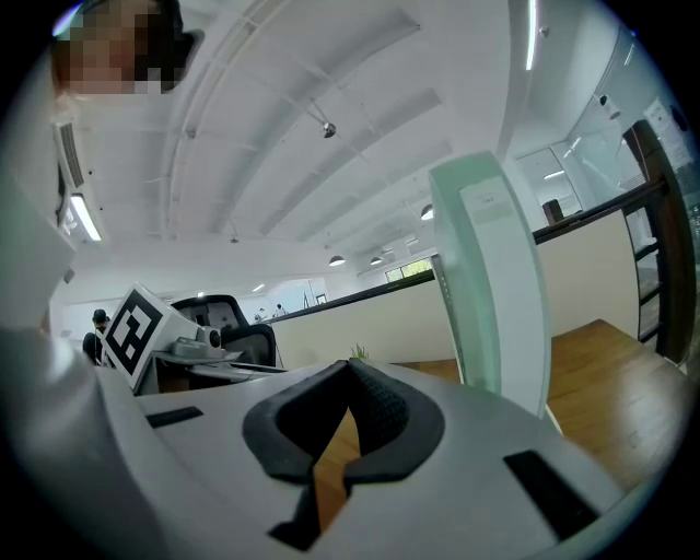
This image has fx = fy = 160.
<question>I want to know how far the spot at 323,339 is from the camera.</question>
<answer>The spot at 323,339 is at a depth of 77 centimetres.</answer>
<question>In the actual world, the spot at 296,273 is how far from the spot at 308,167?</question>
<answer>From the spot at 296,273 to the spot at 308,167 it is 360 centimetres.</answer>
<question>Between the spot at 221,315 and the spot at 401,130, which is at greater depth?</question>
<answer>In this photo, of the spot at 221,315 and the spot at 401,130, the more distant one is the spot at 401,130.</answer>
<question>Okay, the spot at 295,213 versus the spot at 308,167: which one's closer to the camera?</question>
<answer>Looking at the spot at 295,213 and the spot at 308,167, the camera sits closer to the spot at 308,167.</answer>
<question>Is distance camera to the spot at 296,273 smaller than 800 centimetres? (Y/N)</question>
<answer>Y</answer>
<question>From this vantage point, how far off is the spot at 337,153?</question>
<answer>From the lens, the spot at 337,153 is about 277 centimetres away.</answer>
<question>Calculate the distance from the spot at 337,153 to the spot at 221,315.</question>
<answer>The segment joining the spot at 337,153 and the spot at 221,315 has a length of 342 centimetres.</answer>
